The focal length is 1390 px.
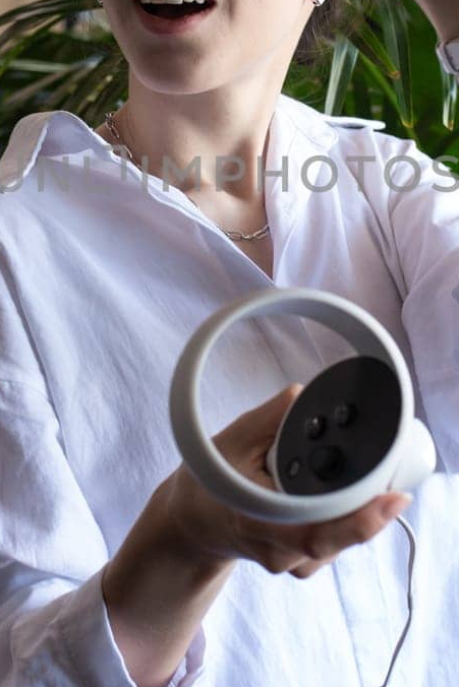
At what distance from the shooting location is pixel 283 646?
884 mm

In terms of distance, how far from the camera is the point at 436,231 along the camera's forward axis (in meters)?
0.97

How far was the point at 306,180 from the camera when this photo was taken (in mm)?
998

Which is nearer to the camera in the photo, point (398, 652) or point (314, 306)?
point (314, 306)

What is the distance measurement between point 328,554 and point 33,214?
1.16 ft

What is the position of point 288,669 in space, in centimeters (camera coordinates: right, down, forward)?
(4, 20, 88)

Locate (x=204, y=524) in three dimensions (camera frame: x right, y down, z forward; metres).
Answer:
(-0.01, 0.08, 0.65)

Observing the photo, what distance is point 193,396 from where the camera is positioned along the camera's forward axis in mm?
592

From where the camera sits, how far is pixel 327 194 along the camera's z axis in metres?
1.00

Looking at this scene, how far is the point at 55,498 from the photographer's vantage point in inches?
31.0

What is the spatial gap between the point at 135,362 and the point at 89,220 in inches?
4.1

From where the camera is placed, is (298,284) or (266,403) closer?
(266,403)

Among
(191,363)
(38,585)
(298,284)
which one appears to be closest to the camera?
(191,363)

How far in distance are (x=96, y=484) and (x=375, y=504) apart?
28cm

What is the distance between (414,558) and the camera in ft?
2.61

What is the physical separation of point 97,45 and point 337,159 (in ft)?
2.99

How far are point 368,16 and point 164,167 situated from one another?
737 millimetres

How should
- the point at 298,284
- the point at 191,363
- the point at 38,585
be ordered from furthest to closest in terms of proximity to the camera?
the point at 298,284
the point at 38,585
the point at 191,363

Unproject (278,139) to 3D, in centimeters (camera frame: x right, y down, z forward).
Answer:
(4, -15, 99)

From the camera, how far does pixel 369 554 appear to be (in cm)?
93

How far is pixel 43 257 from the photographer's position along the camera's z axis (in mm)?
855

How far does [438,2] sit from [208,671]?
1.38 ft

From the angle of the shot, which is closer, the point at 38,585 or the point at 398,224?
the point at 38,585
